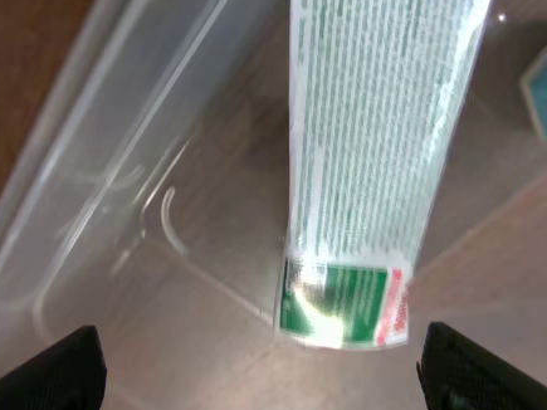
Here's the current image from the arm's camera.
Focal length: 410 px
I'm checking: the surface at (323, 10) further than 50 millimetres from the camera? (yes/no)
=> Yes
So how far is the surface at (361, 326) from the surface at (434, 359) (mm)?
=> 49
Camera-wise, the surface at (23, 144) or the surface at (284, 16), which is closer?
=> surface at (284, 16)
Please give distance of the surface at (284, 16) from the surface at (23, 144). (Unit: mm)
=> 122
What distance is the surface at (361, 326) from the camera at (mm)?
=> 139
How far does the surface at (50, 384) lie from the point of view of this shot (mm)?
=> 72
Which is the far one, the surface at (434, 359) or the surface at (323, 201)?
=> surface at (323, 201)
